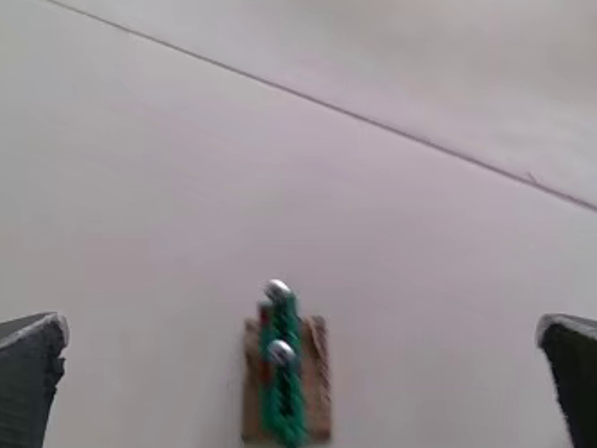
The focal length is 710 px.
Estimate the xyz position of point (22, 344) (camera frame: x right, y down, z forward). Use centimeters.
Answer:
(-3.5, 1.5, 8.6)

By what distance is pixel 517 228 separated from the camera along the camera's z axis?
244 millimetres

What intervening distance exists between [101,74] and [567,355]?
0.258 meters

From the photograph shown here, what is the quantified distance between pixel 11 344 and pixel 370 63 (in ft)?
0.780

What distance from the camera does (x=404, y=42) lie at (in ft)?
0.993

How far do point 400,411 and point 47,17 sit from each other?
0.246m

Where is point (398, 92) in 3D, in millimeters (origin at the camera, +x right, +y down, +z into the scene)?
(39, -52, 287)

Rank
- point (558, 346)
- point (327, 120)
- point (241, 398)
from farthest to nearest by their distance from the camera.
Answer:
1. point (327, 120)
2. point (241, 398)
3. point (558, 346)

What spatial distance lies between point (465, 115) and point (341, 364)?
11.5cm

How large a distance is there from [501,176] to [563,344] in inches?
6.51

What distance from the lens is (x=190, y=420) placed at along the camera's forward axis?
0.695 feet

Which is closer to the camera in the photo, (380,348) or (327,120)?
(380,348)

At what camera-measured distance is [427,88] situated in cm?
28.7

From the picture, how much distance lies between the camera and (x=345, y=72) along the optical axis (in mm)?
296

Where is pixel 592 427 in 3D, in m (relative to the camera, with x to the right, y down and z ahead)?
(0.037, 0.026, 0.088)

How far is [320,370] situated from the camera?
0.696 ft

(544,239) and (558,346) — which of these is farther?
(544,239)

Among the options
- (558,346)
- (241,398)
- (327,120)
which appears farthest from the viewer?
(327,120)

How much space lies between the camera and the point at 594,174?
25.5 centimetres

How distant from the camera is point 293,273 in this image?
9.41 inches

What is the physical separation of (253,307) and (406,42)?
13.8 centimetres

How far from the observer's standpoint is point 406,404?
209 millimetres
